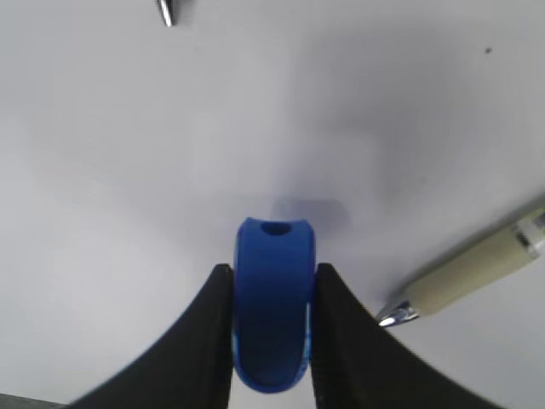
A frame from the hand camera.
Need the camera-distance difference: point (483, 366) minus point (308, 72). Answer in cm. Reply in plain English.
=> 4.5 cm more distance.
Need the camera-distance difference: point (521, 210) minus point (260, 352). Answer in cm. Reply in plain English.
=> 3.1 cm more distance.
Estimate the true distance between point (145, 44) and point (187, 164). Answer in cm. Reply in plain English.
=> It comes to 3.8 cm.
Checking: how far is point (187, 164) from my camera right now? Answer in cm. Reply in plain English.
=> Point (187, 164) sits about 13.6 cm away.
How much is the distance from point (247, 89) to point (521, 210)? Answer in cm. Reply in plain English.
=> Best guess: 9.1 cm.
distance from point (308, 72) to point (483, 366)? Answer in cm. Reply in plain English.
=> 13.1 cm or so.
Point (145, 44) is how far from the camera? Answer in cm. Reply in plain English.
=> It's about 11.8 cm away.
